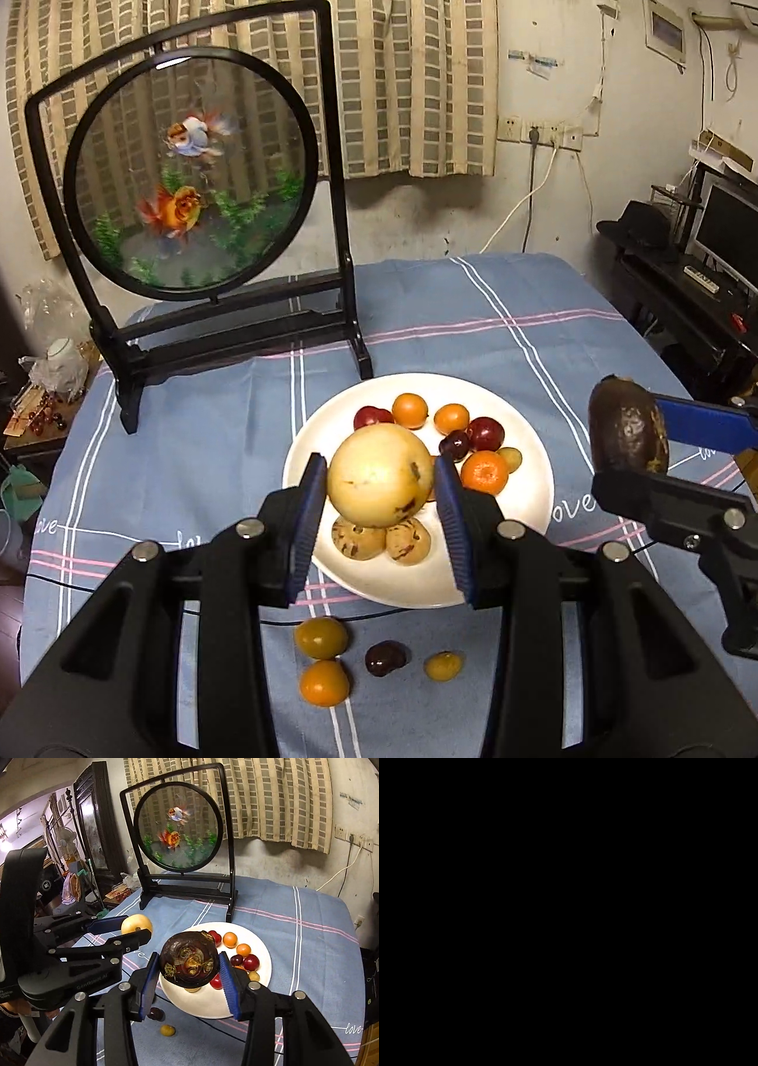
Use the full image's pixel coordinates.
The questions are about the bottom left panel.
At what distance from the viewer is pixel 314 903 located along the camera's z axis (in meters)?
0.424

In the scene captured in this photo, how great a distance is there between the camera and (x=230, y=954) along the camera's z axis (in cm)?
37.4

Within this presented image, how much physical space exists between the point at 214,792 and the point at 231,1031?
98.5 cm

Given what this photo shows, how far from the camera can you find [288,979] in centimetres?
27.8

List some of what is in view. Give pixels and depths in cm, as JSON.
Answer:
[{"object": "dark brown fruit", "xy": [188, 959], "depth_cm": 10.5}, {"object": "carved dark cabinet", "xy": [97, 824], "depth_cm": 121.7}]

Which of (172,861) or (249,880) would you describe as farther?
(249,880)

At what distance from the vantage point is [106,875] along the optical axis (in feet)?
5.221

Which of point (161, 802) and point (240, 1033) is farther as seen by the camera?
point (161, 802)

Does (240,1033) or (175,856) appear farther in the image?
(175,856)

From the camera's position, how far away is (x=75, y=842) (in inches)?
63.09

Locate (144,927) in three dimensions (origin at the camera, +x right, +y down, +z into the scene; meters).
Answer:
(-0.051, 0.017, 0.175)

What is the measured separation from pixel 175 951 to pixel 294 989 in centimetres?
31.0

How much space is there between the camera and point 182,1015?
27.6cm

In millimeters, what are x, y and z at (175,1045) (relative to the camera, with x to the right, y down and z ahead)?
(-28, 257, 225)

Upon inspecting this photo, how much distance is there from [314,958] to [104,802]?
1.813 metres

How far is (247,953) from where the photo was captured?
0.340 m

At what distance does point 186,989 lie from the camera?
0.305 metres

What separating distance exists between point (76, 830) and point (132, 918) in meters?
2.119
